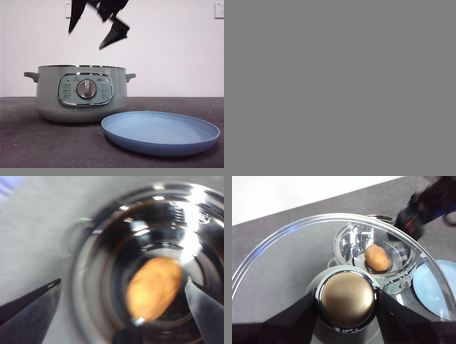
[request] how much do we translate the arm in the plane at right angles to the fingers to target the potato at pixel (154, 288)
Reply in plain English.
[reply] 37 mm to the right and 52 mm down to line up with the potato at pixel (154, 288).
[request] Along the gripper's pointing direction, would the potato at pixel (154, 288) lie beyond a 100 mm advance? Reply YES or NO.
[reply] NO
